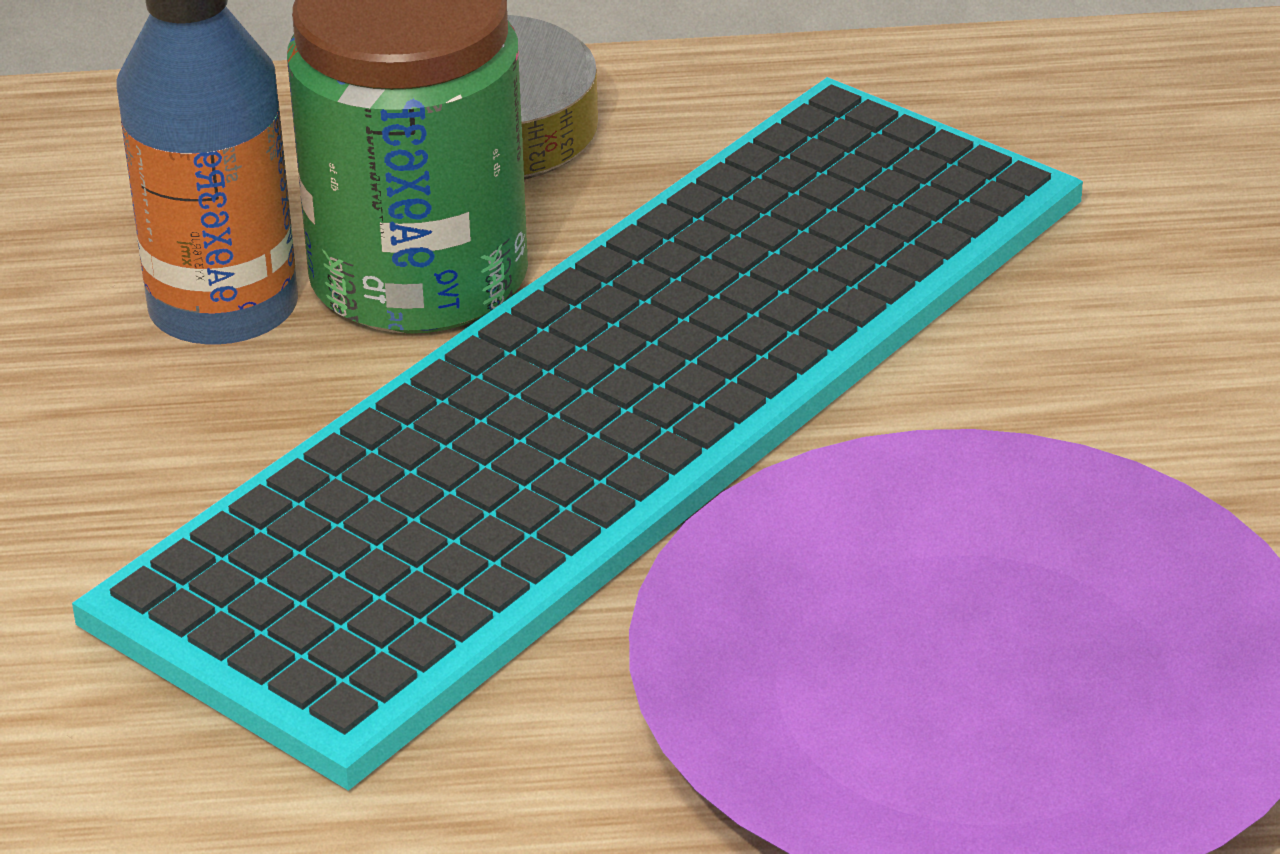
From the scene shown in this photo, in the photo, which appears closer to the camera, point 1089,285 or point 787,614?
point 787,614

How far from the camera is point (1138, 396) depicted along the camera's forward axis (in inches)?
45.90

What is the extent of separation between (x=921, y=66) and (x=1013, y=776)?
0.444 meters

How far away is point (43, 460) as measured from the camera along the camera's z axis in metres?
1.145

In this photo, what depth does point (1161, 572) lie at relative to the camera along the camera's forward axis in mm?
1070

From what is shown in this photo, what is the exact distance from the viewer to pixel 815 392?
1150 millimetres

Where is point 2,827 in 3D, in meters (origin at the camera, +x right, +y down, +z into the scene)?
(-0.205, 0.129, 0.996)

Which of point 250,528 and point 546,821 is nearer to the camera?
point 546,821

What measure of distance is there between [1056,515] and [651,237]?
220 mm

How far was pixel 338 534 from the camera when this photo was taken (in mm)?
1083

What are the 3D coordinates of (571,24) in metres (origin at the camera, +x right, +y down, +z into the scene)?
(-0.060, -0.353, 2.712)

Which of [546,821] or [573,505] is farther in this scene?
[573,505]

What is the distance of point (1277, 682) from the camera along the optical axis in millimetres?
1017

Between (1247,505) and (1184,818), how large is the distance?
7.04 inches

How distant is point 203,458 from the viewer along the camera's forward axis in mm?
1145

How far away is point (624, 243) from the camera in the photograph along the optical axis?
122.1 cm

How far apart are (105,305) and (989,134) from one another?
377mm
